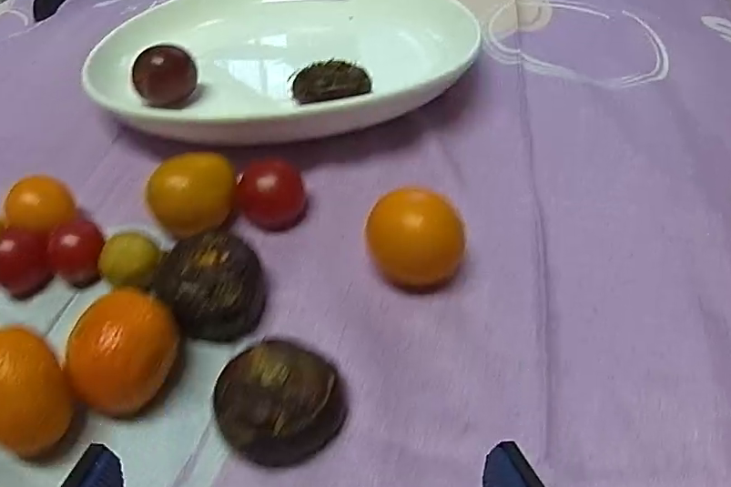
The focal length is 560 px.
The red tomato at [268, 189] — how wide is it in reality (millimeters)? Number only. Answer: 31
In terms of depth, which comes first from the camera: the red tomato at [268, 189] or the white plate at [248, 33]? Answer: red tomato
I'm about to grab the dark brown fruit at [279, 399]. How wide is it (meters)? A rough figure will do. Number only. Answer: 0.04
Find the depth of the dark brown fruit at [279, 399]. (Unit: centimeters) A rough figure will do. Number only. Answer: 17
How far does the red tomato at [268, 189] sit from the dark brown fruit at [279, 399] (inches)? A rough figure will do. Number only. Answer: 4
